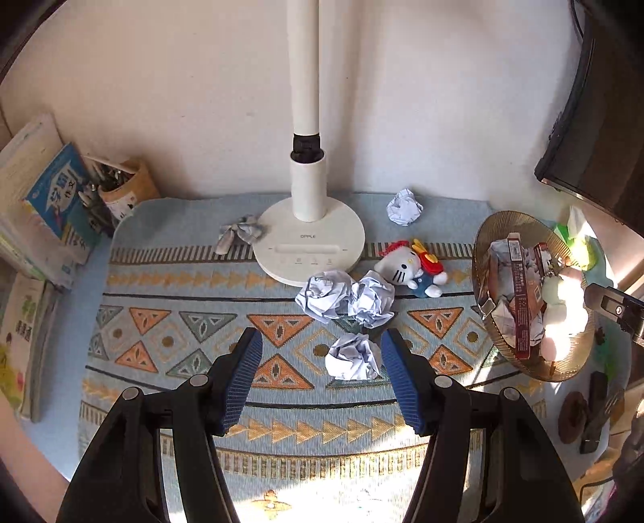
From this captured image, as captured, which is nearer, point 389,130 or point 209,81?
point 209,81

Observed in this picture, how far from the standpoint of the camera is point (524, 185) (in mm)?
334

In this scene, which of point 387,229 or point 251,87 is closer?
point 251,87

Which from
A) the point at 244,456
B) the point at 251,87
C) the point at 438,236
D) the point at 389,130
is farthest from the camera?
the point at 438,236

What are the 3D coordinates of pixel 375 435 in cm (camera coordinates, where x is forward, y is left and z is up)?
(21.7, -5.9, -17.7)

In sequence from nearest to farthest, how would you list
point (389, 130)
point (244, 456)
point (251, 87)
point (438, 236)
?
point (244, 456) < point (251, 87) < point (389, 130) < point (438, 236)

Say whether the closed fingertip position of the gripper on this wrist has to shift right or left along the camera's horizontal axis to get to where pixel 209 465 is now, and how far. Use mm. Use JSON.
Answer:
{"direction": "left", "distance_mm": 26}

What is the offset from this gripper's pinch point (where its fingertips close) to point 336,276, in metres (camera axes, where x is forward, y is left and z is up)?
(0.144, -0.019, 0.027)

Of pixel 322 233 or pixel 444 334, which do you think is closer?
pixel 444 334

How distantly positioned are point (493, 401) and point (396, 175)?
0.363 meters

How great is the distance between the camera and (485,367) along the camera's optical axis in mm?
248

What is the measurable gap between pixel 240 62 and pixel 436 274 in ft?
1.180

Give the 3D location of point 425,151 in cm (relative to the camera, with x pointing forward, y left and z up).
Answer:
(31.8, -15.7, 17.6)

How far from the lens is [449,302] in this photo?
298 millimetres

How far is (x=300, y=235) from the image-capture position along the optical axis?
33.4 centimetres

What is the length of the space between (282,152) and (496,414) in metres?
0.371

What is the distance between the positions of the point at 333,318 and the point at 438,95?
0.313m

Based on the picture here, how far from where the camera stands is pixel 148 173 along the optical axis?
0.306 m

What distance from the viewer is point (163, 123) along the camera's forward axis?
0.876 feet

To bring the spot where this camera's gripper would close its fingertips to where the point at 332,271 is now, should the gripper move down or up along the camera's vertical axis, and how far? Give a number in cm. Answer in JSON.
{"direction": "up", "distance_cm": 3.1}

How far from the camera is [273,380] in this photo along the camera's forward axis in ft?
0.822

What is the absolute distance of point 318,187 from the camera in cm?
29.9

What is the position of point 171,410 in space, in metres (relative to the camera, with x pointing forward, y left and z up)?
(0.061, 0.048, -0.046)

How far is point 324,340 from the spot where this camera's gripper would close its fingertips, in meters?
0.152

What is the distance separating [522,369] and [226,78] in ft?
1.620

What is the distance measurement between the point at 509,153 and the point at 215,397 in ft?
1.550

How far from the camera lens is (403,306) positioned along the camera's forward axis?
0.971 ft
